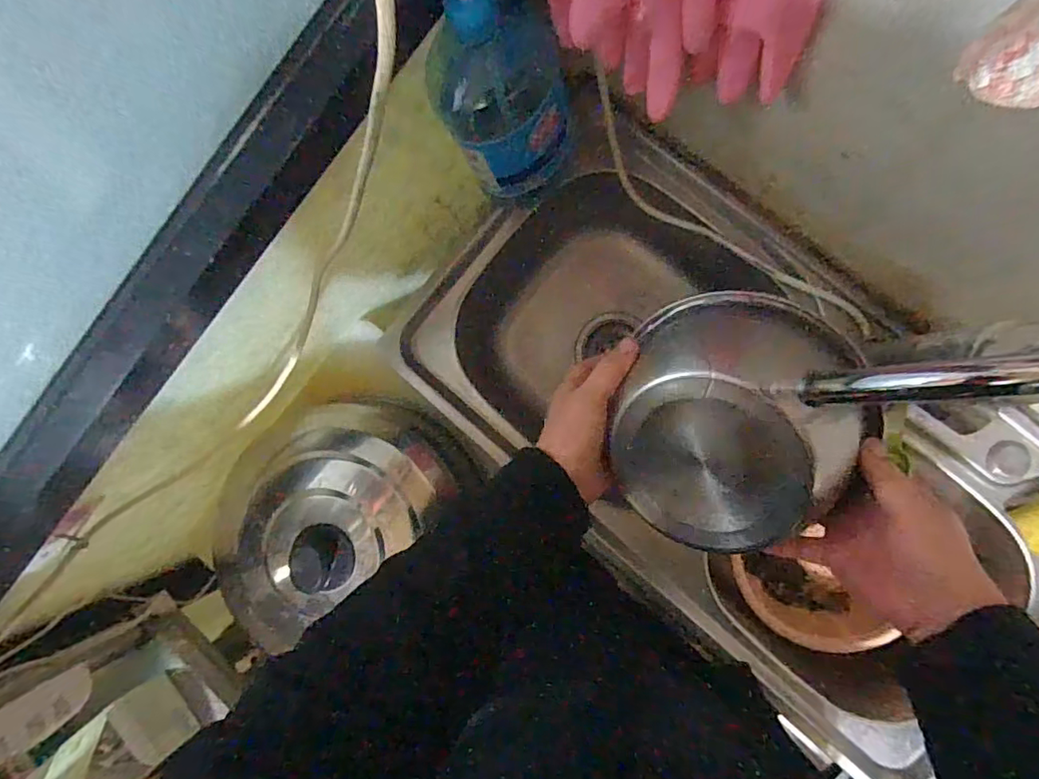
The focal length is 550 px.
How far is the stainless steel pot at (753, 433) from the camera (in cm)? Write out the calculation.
Edges: (608, 426), (880, 424)
Real size ≈ 20.4 cm
Size in pixels = √((880 − 608)² + (426 − 424)²) = 272 px
Depth = focal length × real size ÷ size in pixels = 550 × 20.4 ÷ 272 = 41.2 cm
